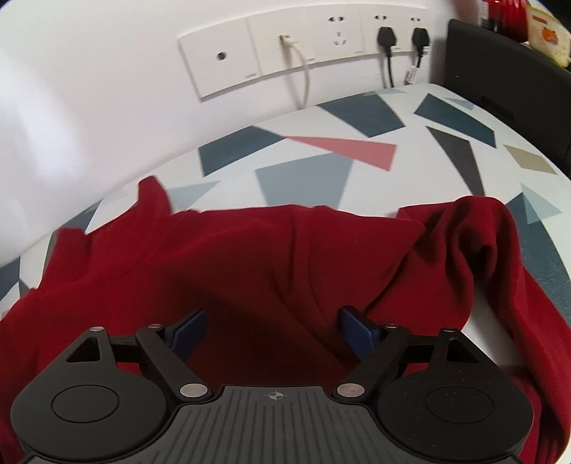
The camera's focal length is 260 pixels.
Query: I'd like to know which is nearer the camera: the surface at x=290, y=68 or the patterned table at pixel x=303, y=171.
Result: the patterned table at pixel x=303, y=171
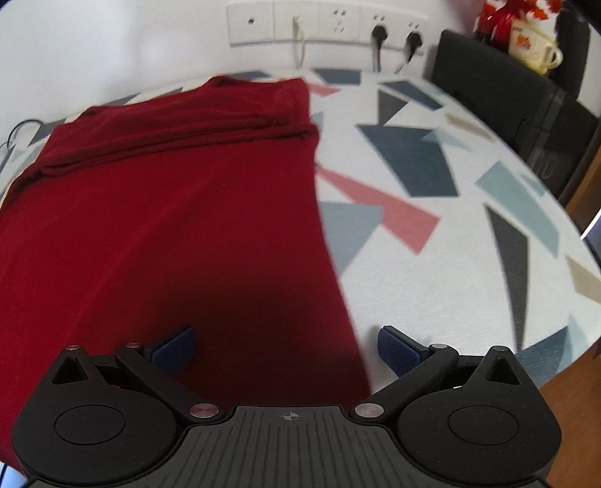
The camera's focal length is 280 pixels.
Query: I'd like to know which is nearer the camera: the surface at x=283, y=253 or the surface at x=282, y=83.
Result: the surface at x=283, y=253
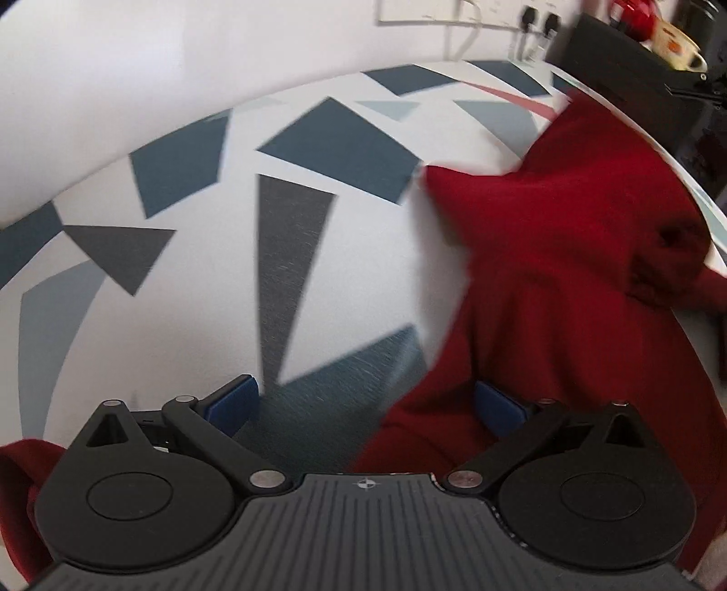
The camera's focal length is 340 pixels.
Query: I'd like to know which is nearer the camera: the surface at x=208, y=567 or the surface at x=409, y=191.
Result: the surface at x=208, y=567
